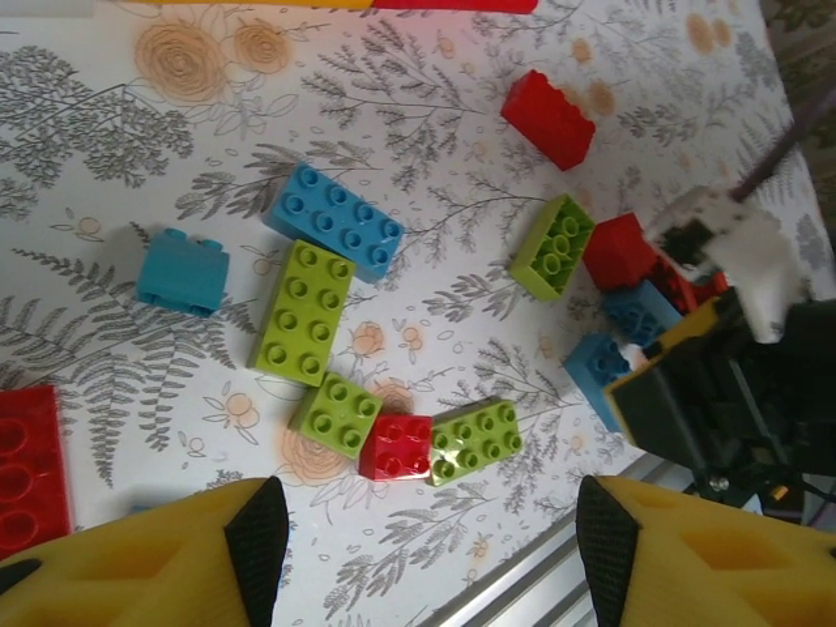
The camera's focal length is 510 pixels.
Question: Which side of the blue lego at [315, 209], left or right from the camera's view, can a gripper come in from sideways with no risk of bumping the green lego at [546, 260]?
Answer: Left.

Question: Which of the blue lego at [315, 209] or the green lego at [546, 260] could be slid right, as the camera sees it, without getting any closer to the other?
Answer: The green lego.

